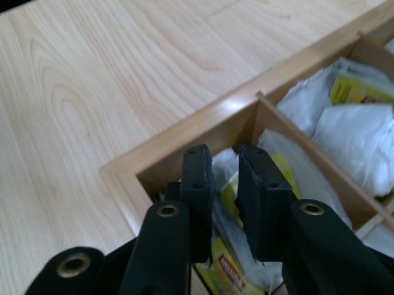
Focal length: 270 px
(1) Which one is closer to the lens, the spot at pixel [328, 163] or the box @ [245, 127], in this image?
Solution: the spot at pixel [328, 163]
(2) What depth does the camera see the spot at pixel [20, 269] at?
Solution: 16.7 centimetres
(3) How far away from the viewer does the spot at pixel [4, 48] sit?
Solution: 27.1 centimetres
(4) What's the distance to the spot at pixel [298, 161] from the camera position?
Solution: 11.8 centimetres
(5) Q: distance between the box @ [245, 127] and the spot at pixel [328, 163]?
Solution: 4.3 centimetres
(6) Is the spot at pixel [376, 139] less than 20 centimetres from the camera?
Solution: yes
